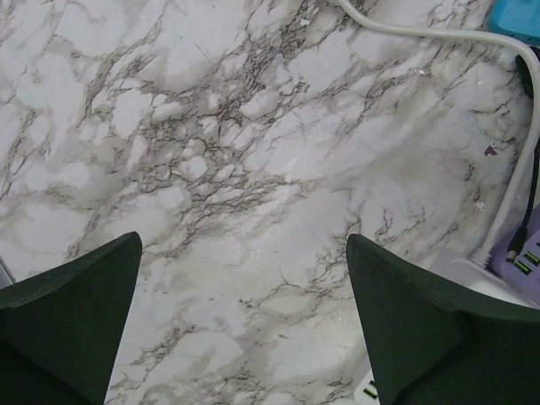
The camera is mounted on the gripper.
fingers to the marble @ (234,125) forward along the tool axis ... 8 inches
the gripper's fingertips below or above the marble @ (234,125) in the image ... Below
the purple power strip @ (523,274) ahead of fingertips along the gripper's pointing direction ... 2 inches
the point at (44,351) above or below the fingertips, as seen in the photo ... Below
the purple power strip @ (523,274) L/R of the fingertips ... Right
